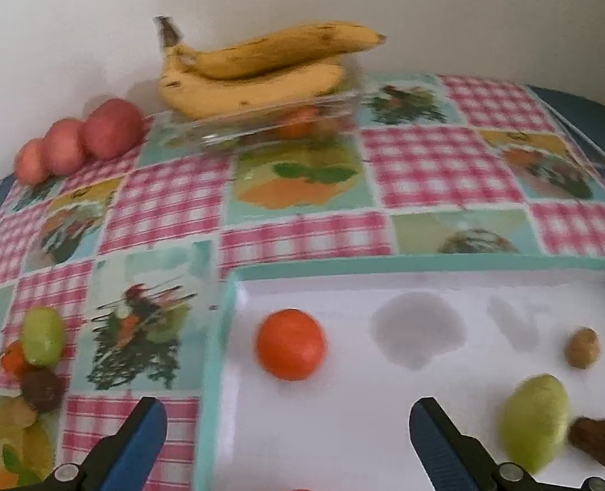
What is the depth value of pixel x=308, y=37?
Around 27.7 centimeters.
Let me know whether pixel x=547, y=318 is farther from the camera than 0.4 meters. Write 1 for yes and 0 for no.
0
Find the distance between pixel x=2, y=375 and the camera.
Depth: 21.3 centimeters.
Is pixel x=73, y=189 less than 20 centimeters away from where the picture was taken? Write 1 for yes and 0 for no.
0
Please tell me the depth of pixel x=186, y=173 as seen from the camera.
Looks like 31.9 centimeters.
